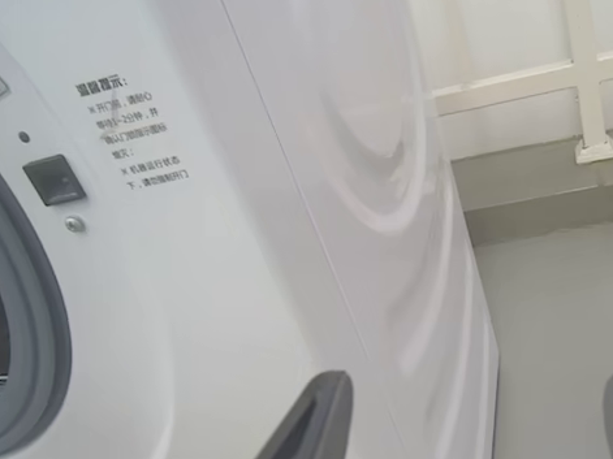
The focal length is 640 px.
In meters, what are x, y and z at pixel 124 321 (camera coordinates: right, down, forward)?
(-0.093, 0.050, 0.358)

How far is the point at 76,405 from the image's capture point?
0.408 m

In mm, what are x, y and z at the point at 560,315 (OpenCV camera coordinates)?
(352, 116, 846)

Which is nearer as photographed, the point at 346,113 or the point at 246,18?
the point at 246,18

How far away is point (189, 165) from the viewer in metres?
0.285

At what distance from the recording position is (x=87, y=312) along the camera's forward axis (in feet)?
1.203

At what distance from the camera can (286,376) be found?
12.50 inches

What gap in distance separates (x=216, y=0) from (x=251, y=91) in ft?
0.122

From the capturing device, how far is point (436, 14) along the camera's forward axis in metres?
1.139

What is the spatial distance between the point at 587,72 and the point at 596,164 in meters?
0.155

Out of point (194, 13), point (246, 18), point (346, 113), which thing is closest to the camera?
point (194, 13)

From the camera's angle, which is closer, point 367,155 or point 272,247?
point 272,247

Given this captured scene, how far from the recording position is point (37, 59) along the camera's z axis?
28.6 cm

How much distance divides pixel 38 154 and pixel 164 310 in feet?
0.287

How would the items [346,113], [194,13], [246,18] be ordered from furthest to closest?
[346,113] > [246,18] > [194,13]

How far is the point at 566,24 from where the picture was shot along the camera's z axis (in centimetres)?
107.1

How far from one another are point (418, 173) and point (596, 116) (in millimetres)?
689

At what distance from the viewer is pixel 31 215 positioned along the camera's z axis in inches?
13.74

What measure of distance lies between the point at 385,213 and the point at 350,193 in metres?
0.066

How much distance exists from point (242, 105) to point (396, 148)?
0.228 m

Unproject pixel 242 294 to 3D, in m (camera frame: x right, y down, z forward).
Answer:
(-0.029, 0.031, 0.305)

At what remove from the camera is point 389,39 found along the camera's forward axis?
54.2cm

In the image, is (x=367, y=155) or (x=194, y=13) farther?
(x=367, y=155)
